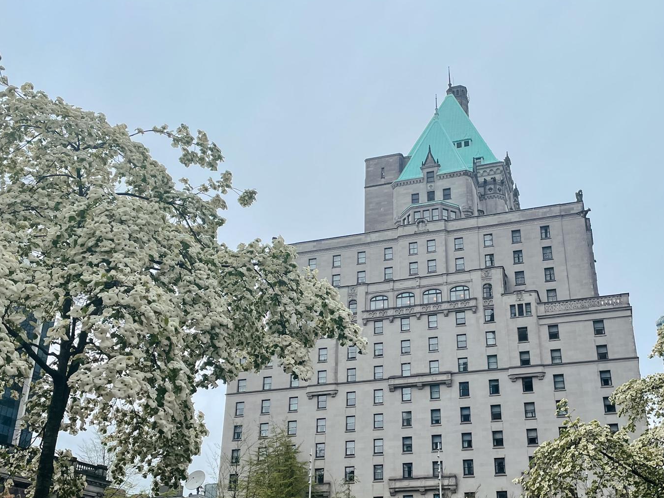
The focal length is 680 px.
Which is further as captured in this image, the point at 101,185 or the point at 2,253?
the point at 101,185

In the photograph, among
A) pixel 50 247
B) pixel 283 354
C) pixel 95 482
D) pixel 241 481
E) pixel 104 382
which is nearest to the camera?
pixel 104 382

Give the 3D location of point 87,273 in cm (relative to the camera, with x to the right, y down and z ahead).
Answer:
(-425, 45, 1229)

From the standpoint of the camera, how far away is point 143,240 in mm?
13676

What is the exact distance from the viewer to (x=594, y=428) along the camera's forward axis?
63.5 feet

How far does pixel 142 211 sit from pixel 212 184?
130 inches

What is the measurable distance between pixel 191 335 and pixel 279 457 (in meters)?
65.4

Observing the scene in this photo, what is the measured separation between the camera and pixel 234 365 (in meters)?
15.6

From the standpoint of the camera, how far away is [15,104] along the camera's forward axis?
15.7 meters

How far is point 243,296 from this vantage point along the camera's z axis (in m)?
16.1

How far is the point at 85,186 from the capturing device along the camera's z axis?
1632 centimetres

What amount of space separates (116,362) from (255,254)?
544 cm

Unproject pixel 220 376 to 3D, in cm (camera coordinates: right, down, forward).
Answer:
(-258, 299, 1600)

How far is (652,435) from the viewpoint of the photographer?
20.1 meters

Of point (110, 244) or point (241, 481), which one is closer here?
point (110, 244)

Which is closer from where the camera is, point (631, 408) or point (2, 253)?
point (2, 253)

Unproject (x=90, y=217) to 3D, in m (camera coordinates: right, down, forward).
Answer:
(-4.72, -0.59, 13.91)

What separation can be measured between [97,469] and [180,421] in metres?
51.9

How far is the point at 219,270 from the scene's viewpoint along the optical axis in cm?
1576

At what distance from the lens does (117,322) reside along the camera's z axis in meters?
12.1

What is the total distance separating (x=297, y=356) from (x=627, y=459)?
10.3 m

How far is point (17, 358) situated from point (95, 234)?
267cm

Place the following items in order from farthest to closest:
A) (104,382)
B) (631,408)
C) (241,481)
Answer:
(241,481) > (631,408) > (104,382)
